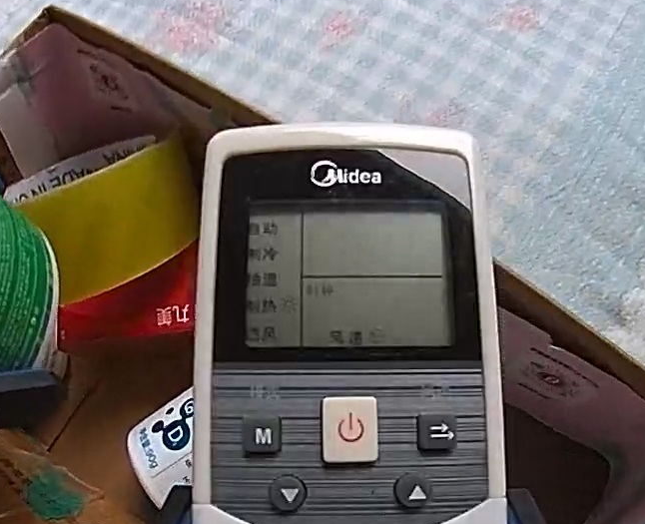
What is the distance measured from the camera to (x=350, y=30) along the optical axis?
323 mm

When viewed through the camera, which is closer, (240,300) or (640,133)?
(240,300)

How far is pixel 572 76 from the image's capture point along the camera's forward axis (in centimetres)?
29.8

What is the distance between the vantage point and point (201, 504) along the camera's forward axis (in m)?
0.099

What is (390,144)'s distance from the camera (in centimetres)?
12.2

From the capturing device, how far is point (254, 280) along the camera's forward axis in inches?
4.46

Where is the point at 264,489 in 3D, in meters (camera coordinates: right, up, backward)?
(-0.010, -0.039, -0.100)

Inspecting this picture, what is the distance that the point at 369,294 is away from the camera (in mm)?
112

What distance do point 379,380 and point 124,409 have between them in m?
0.186

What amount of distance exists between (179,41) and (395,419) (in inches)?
11.60

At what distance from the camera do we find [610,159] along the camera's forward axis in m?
0.284

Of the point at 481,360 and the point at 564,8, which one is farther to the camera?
the point at 564,8

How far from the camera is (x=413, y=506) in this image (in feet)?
0.323

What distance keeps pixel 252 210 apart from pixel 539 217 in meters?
0.197

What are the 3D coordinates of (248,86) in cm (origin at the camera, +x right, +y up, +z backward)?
(-4.0, 9.4, -31.7)

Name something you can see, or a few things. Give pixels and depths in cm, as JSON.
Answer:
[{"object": "Midea air-conditioner remote", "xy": [346, 425], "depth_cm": 10.4}]

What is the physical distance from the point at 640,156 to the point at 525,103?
0.216ft
